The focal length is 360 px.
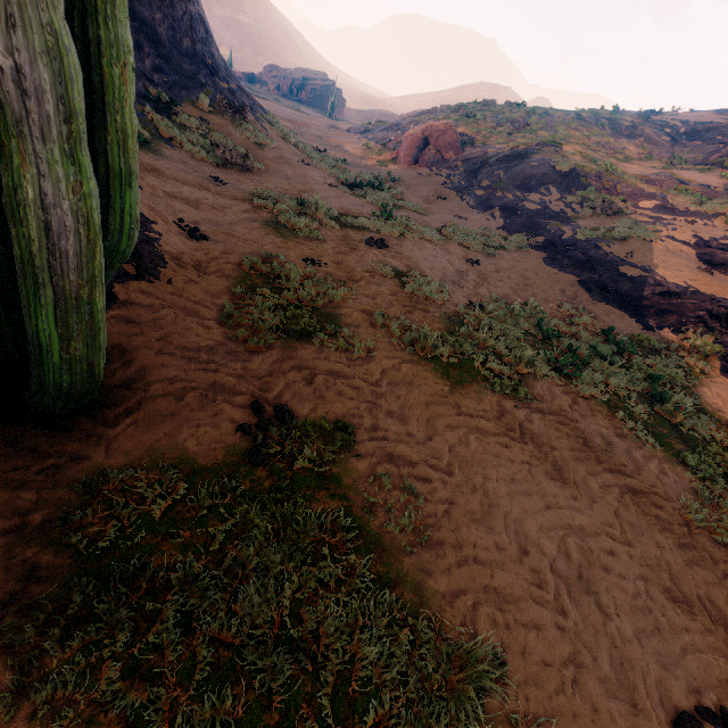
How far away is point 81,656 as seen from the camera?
1.82m

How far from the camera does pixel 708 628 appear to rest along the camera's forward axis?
10.7 feet

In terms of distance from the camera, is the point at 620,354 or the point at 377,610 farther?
the point at 620,354

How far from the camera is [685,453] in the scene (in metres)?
5.45

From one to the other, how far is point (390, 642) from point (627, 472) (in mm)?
4106

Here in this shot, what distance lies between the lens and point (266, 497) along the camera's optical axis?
9.51ft

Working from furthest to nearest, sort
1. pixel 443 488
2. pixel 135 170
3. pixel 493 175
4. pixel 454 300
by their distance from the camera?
pixel 493 175
pixel 454 300
pixel 443 488
pixel 135 170

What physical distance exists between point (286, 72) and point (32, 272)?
77.9m

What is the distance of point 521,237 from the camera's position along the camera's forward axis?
46.1 ft

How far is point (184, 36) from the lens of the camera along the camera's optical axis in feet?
45.4

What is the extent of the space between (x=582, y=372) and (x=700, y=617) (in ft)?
13.6

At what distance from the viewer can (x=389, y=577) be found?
2.74 meters

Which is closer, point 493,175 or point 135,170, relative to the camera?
point 135,170

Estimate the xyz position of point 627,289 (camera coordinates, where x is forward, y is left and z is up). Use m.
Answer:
(10.46, -7.57, 2.14)

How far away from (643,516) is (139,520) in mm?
5085

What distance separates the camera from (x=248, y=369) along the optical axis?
4152mm

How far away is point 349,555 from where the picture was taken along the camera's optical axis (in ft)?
9.06

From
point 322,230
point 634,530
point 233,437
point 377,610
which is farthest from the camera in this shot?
point 322,230

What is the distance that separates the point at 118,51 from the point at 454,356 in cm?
504

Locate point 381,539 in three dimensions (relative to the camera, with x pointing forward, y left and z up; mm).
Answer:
(2967, -144, -1432)

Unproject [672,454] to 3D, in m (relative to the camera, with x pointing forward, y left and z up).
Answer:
(5.51, -4.67, -1.37)

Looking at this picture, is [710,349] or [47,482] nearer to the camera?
[47,482]

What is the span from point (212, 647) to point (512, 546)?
101 inches
